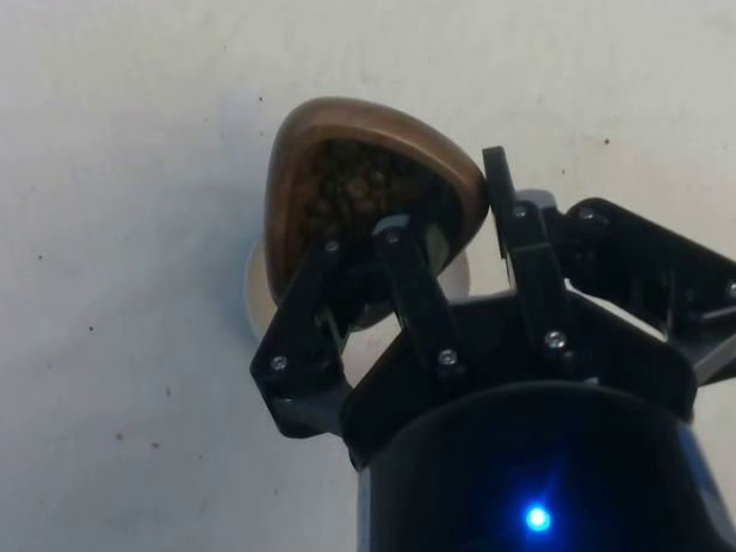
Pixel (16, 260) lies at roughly 41.1 cm from the camera.
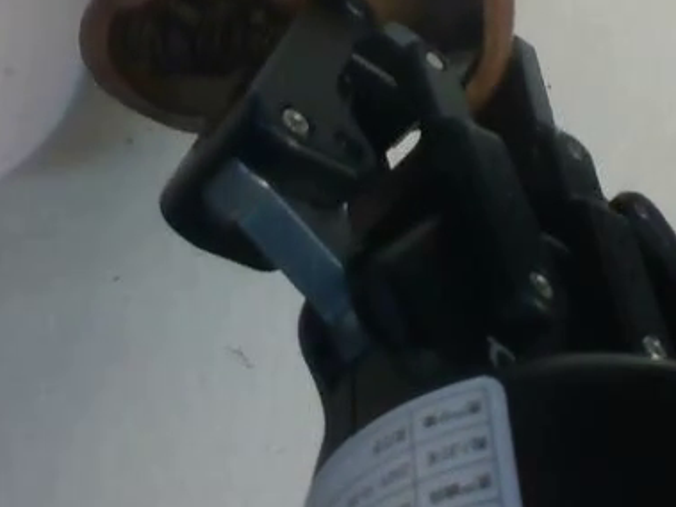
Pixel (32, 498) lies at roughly 43.0 cm from the camera.
